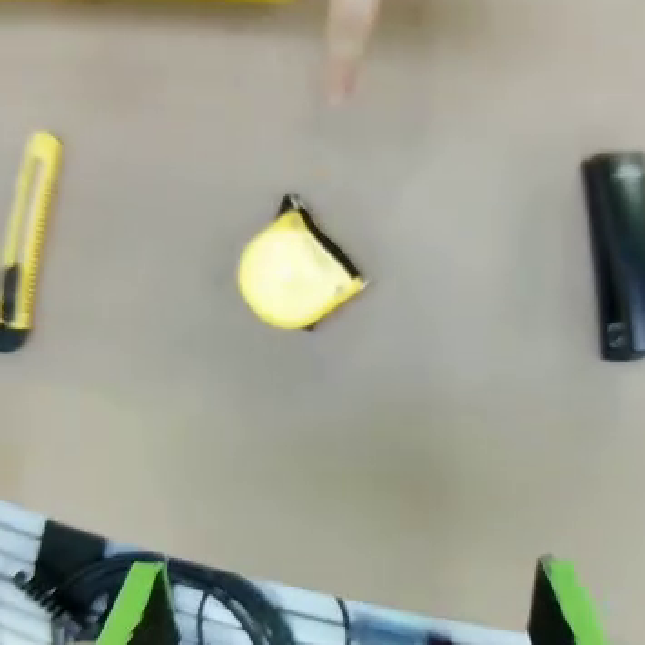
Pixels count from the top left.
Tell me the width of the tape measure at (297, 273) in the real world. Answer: 5.8 cm
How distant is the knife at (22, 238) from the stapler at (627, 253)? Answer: 36.0 cm
